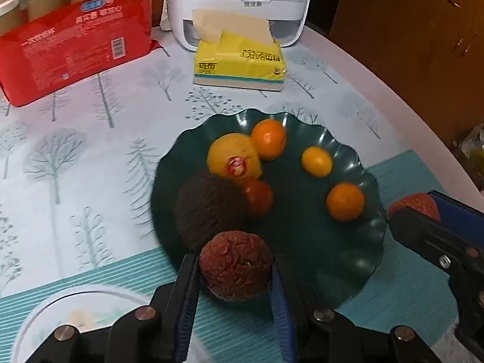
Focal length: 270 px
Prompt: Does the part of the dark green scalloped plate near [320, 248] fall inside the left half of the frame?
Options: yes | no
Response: no

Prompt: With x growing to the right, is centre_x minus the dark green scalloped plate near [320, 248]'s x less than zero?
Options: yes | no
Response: yes

